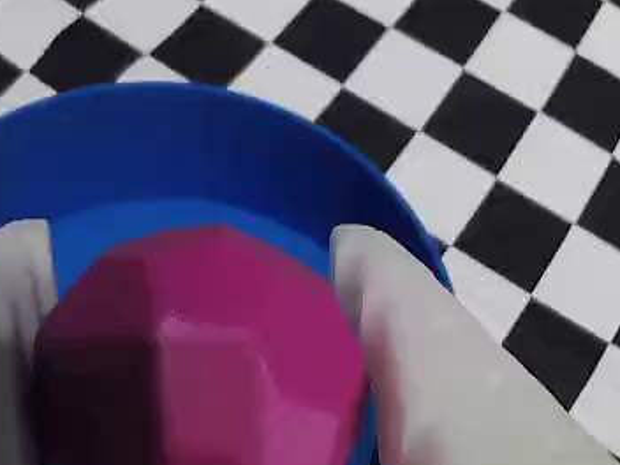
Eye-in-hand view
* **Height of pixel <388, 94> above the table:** 0.0 cm
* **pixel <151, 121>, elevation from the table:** 3.2 cm
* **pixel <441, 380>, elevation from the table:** 9.6 cm
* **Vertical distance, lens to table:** 18.0 cm
